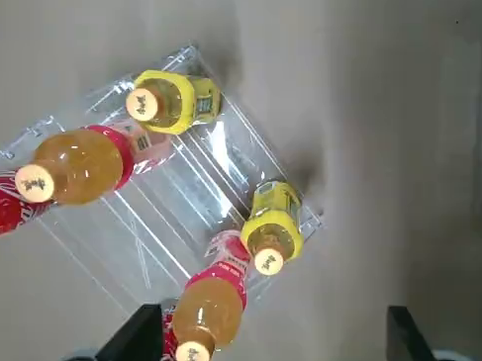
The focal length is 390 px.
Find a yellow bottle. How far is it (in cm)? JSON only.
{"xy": [169, 102], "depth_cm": 36.0}
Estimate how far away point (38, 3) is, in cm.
51.3
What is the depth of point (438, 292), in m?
0.626
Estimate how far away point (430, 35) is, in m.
0.528
